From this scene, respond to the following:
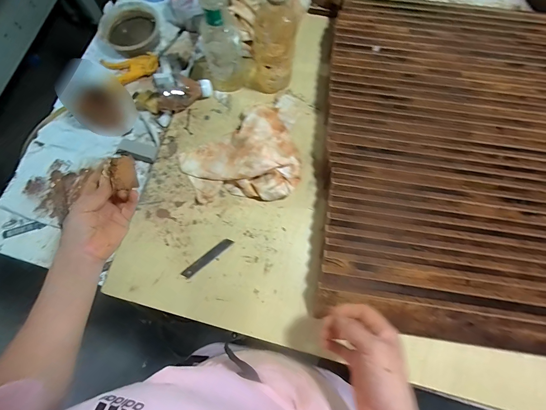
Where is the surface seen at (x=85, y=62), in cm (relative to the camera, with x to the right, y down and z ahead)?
(-38.6, -29.4, 60.0)

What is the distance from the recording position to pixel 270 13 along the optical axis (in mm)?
445

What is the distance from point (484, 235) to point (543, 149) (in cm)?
19.7

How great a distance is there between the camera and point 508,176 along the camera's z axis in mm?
484

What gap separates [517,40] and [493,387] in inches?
23.91

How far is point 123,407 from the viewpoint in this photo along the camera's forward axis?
0.761 feet

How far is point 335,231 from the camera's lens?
456 millimetres

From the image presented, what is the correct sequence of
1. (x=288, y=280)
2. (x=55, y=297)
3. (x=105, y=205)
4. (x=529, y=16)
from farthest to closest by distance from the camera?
(x=529, y=16), (x=288, y=280), (x=105, y=205), (x=55, y=297)

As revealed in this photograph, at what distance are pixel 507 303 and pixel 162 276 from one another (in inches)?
21.11

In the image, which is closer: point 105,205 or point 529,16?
point 105,205

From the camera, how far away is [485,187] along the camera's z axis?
0.480 m

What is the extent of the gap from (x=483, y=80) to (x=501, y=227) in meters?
0.268

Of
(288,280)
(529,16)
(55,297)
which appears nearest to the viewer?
(55,297)

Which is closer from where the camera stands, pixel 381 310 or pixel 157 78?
pixel 381 310

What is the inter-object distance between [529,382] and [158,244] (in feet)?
2.053

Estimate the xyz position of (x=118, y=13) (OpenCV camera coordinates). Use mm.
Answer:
(-330, -409, 624)

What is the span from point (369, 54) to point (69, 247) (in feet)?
1.910

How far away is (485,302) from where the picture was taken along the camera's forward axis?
433 mm

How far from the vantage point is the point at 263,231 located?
510mm

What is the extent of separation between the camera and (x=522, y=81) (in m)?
0.526

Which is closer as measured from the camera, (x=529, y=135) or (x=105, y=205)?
(x=105, y=205)

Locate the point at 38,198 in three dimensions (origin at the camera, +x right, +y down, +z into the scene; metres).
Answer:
(-0.441, -0.012, 0.547)

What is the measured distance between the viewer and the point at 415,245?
448 mm
